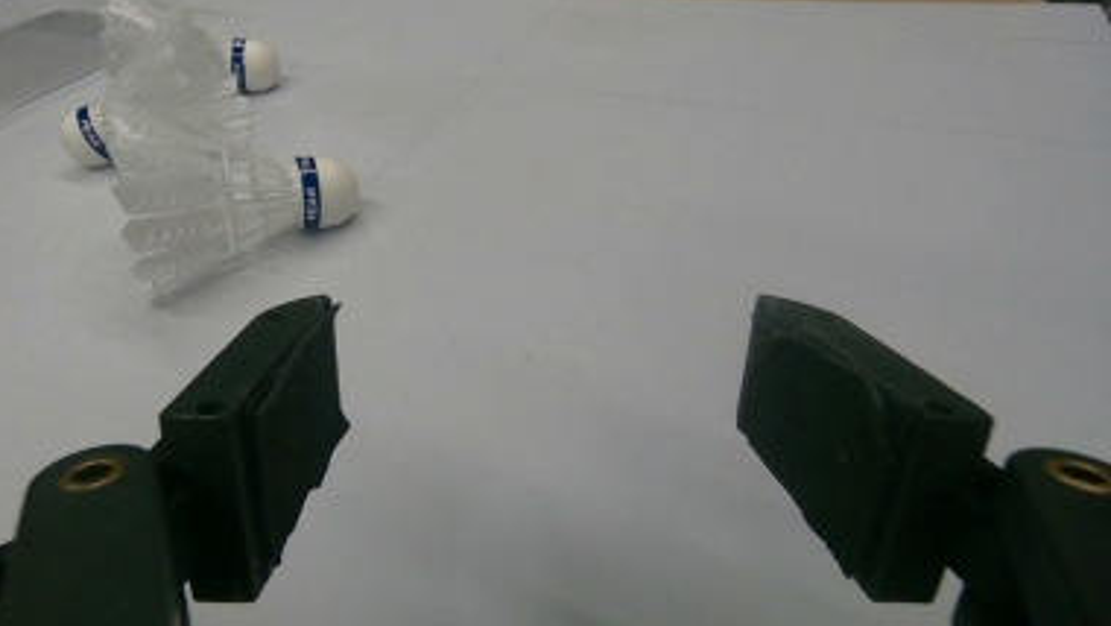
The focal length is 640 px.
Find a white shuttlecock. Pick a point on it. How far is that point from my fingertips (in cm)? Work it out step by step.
Where the fingertips would meet: at (540, 358), depth ≈ 11.2 cm
White shuttlecock: at (209, 200), depth ≈ 20.3 cm
Ahead = object depth − fingertip depth = 20.3 − 11.2 = 9.1 cm
Right of the fingertips ≈ -9.9 cm
Down from the fingertips ≈ -4.5 cm
Straight-line distance = √(ahead² + right² + down²) = √(9.1² + (-9.9)² + (-4.5)²) = 14.2 cm
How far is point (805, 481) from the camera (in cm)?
8.5
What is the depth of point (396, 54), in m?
0.370
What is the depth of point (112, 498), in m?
0.061
